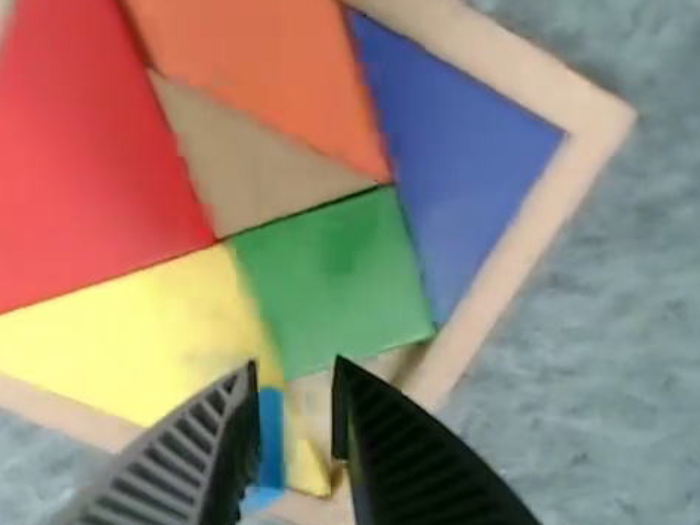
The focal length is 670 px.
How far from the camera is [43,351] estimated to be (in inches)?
5.60

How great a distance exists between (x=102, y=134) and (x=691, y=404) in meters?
0.148

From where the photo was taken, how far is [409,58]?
4.83 inches

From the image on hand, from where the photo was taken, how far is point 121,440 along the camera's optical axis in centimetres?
15.3

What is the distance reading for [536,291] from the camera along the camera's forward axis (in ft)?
0.494

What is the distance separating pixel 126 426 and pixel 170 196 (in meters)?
0.058

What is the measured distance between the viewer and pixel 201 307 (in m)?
0.140

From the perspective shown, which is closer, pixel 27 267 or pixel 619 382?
pixel 27 267

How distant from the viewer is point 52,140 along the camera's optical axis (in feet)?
0.408

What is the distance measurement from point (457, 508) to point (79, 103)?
0.094m

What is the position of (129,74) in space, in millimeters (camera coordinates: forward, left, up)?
(120, 40, 34)

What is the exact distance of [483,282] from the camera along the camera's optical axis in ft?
0.466

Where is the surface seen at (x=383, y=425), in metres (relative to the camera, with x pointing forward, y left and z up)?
(0.107, -0.005, -0.026)

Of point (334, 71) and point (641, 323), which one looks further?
point (641, 323)

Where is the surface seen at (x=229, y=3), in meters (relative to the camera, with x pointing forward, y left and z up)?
(0.116, 0.021, 0.044)

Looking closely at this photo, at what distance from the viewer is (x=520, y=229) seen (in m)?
0.136

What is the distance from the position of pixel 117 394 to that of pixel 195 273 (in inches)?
1.42

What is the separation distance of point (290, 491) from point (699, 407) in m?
0.102

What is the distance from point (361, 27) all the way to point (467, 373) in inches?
3.24

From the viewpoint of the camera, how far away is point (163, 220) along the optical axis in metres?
0.132

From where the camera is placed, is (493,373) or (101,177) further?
(493,373)
